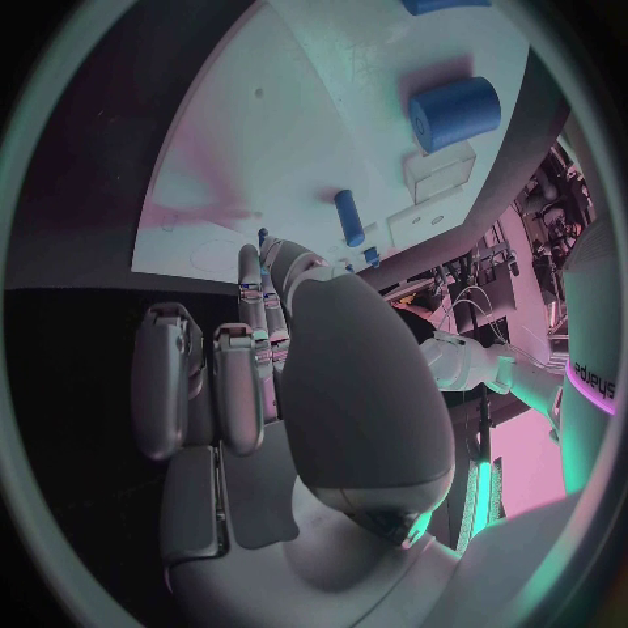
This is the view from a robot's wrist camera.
**Question:** Could you estimate how far the peg @ (348, 216) is from the camera (mm)? Digits only.
**Answer:** 132

**Question:** Give me the depth of the spot at (233, 238). In mm, please. Digits only.
**Answer:** 173

**Question:** Looking at this photo, is the spot at (349, 221) or the spot at (219, 148) farther from where the picture was taken?
**Answer:** spot at (349, 221)

**Question:** Which sits in front relative to the camera, the spot at (357, 168) or the spot at (322, 144)?
**Answer:** spot at (322, 144)

**Question:** Say the depth of the spot at (423, 186). In mm, please. Digits only.
**Answer:** 131

**Question:** how far is it the peg @ (348, 216) to the spot at (322, 144)
In mm, please. Digits only.
**Answer:** 49

**Question:** What distance separates the spot at (339, 164) from the camera (mm)? Digits only.
**Answer:** 122

